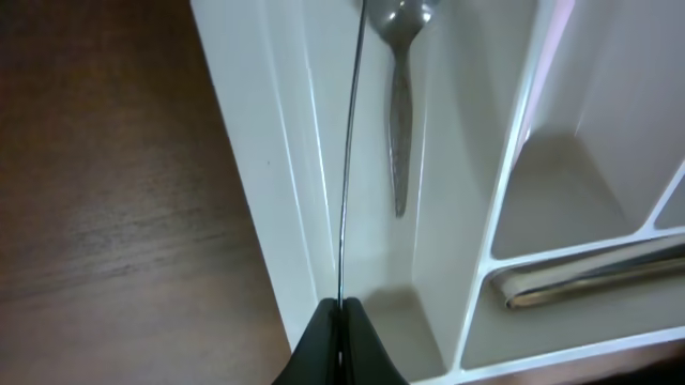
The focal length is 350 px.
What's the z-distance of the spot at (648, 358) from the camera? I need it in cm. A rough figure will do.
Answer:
About 38 centimetres.
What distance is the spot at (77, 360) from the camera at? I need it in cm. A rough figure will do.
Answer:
About 23 centimetres.
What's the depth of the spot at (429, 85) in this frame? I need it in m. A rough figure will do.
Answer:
About 0.15 metres.
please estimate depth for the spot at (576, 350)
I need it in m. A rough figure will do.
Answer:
About 0.23 metres.
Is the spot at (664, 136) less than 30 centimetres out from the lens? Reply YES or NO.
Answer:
YES.
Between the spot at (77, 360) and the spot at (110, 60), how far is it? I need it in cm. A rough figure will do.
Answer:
About 21 centimetres.
